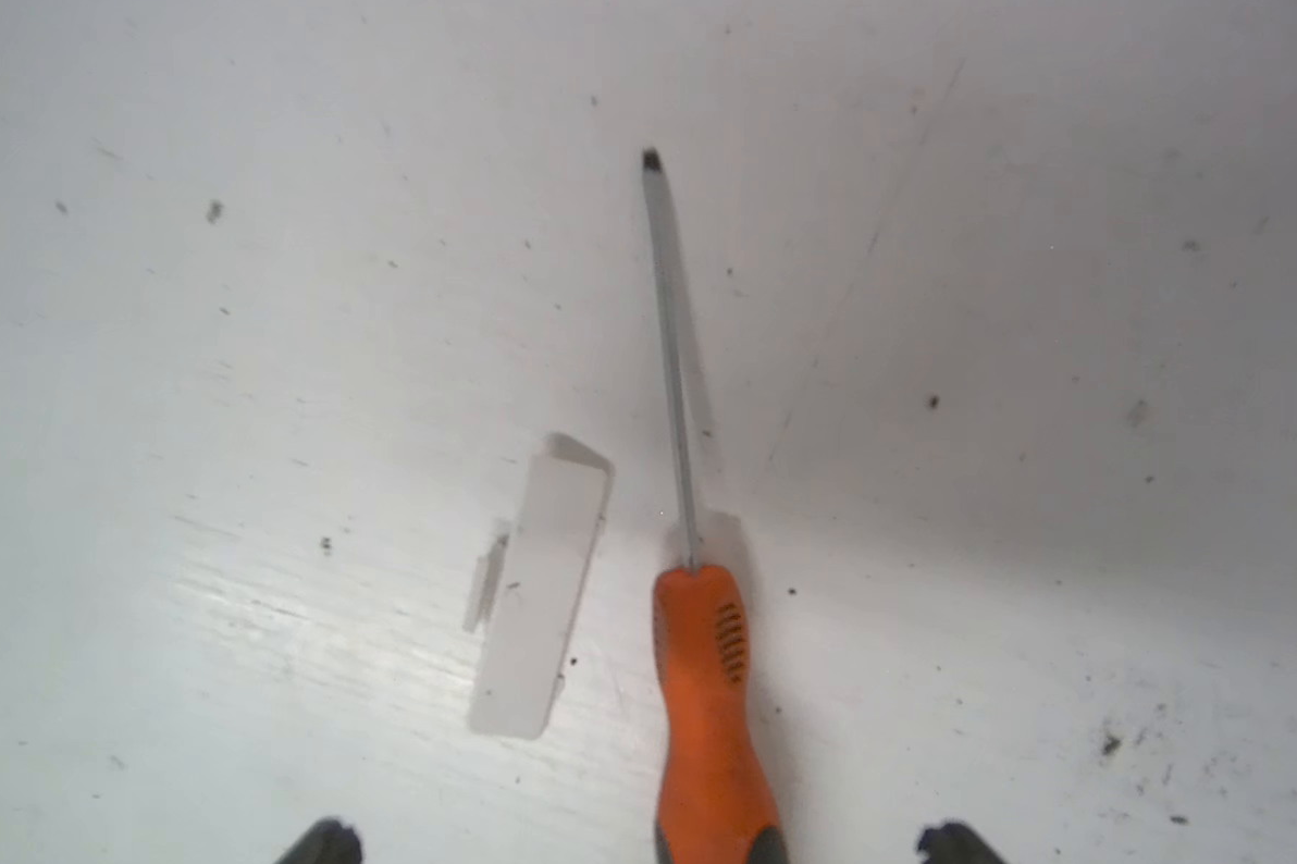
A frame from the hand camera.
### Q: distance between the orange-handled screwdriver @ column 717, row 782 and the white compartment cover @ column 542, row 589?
0.049 metres.

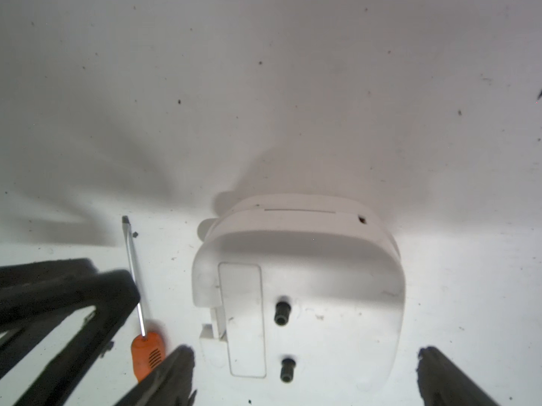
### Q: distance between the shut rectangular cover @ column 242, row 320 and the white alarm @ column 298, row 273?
0.033 metres.

